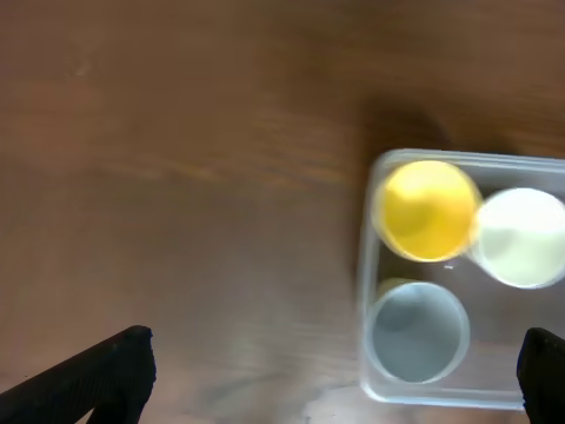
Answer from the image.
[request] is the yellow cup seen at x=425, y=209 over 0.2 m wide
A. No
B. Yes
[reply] A
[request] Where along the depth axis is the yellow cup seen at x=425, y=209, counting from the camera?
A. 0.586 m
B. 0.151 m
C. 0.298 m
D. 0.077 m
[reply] C
